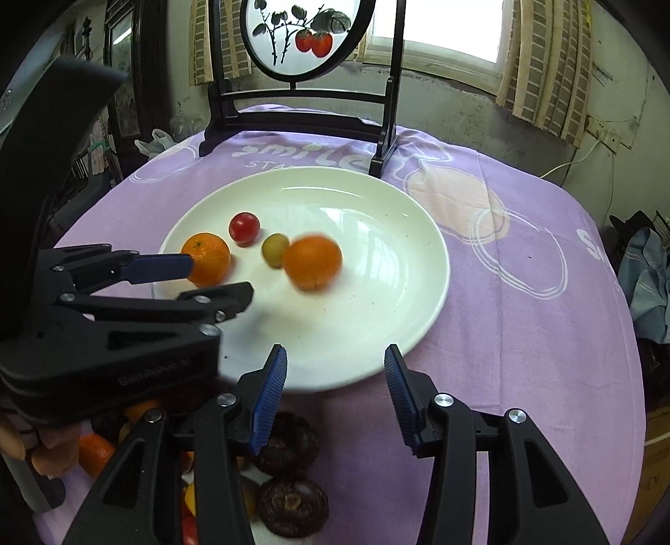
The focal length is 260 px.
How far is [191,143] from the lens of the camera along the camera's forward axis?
0.426 m

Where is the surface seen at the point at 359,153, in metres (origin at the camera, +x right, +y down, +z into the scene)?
(0.037, -0.216, 0.381)

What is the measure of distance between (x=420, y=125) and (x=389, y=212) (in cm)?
82.6

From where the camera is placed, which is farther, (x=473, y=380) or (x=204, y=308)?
(x=473, y=380)

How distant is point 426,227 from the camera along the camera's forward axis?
22.6cm

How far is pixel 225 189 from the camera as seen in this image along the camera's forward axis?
258 millimetres

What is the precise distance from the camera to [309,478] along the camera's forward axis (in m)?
0.126

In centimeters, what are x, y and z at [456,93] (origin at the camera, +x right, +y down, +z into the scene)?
(42.9, -68.9, 66.1)

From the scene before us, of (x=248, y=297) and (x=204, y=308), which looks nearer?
(x=204, y=308)

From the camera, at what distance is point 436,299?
17.1 cm

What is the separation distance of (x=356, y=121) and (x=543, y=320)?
37.9 cm

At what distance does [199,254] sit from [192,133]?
1409mm

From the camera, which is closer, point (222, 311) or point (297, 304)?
point (222, 311)

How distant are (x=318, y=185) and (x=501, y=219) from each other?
23.7cm

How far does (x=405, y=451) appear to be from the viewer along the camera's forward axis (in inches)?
5.42

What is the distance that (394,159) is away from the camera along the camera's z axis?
1.236 feet

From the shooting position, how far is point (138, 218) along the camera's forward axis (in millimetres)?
274

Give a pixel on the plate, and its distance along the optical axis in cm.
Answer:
[419, 268], 21.4 cm
